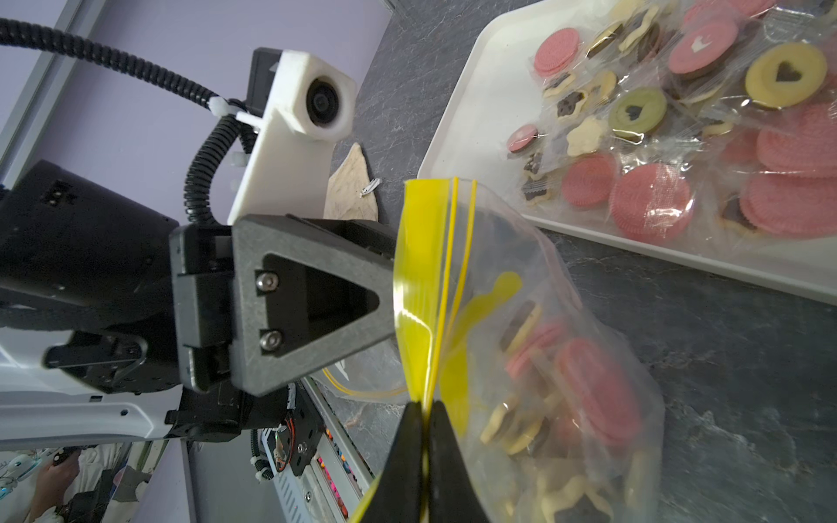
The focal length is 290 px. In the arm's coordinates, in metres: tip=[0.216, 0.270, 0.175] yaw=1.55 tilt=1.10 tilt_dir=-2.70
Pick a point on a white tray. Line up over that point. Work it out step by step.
White tray: at (495, 99)
Where the gripper would land: (575, 416)
Gap right in the image ≈ -0.019 m
Gap up in the image ≈ 0.309 m
Image right, in the arm's axes = (cos(yaw), sin(yaw)) = (cos(1.55), sin(1.55)) = (0.021, 1.000)
Image up, in the arm's axes = (-sin(yaw), cos(yaw)) = (-1.000, 0.021)
Move = gap right × image right + gap up × image up = -0.019 × (0.021, 1.000) + 0.309 × (-1.000, 0.021) = (-0.309, -0.013) m
Target = tip + move = (0.216, 0.270) + (-0.309, -0.013) = (-0.093, 0.257) m
Distance to move = √((-0.309)² + (-0.013)²) = 0.309 m
Lined up before the move (within 0.02 m)? 0.309 ≥ 0.02, so no
